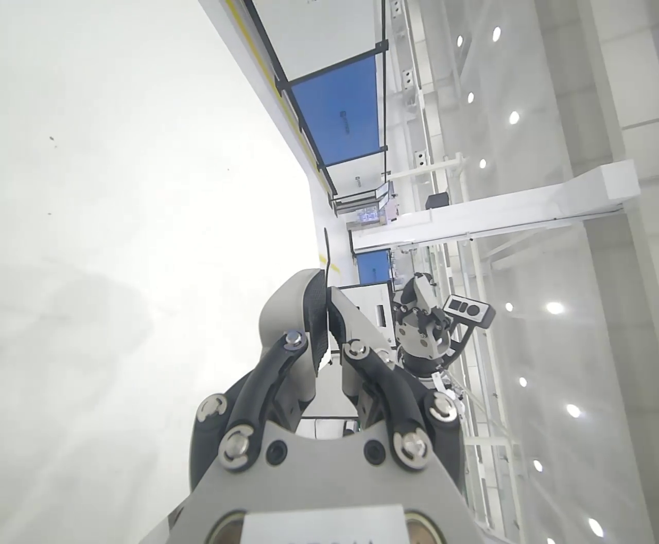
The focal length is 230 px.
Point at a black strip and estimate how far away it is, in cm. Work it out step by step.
Position in the image: (381, 46)
Edges: (291, 86), (387, 43)
Apparent size = √((387 − 291)² + (86 − 43)²) = 105 px
Physical size ≈ 90.0 cm
Distance = focal length × physical size / apparent size = 230 × 90.0 / 105 = 197.1 cm
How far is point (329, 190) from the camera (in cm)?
372.0
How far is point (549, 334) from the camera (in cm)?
335.3
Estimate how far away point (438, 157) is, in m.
5.03
